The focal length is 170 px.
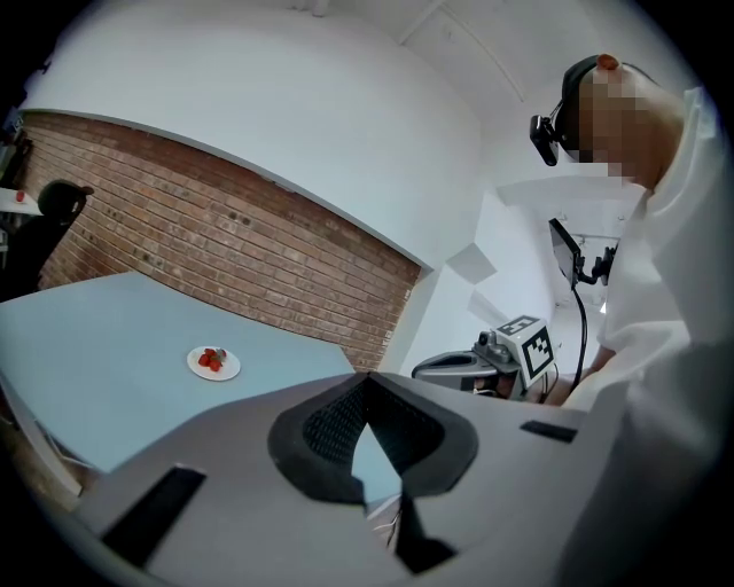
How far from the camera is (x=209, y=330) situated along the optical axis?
1.647 ft

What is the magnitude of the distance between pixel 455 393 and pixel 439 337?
44.77 inches

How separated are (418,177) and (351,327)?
967 mm

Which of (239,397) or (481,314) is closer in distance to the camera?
(239,397)

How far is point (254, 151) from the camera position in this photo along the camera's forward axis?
1.734ft

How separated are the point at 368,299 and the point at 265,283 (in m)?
0.58

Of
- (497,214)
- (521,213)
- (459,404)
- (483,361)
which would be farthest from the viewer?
(521,213)

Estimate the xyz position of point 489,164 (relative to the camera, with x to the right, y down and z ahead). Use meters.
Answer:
(0.955, -0.997, 1.002)

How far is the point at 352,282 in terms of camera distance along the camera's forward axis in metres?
0.98

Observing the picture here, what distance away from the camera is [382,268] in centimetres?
104.7

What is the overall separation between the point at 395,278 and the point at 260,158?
951 mm

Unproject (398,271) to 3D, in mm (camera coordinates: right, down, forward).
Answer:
(205, -134, 1101)

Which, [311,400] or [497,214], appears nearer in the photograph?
[311,400]

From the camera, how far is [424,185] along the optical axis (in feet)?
2.93

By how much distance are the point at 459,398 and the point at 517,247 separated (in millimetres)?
2083

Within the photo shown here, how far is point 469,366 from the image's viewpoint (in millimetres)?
193

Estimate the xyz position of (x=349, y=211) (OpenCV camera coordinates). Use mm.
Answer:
(-81, -372, 755)

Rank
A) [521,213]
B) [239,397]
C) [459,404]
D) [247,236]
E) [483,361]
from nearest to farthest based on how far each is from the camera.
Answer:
[459,404] → [483,361] → [239,397] → [247,236] → [521,213]

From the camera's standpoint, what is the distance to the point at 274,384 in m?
0.45

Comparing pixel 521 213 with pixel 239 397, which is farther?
pixel 521 213

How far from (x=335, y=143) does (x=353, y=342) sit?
3.559 ft

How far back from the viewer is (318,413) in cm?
6.4

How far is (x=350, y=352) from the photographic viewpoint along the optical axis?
1056 millimetres
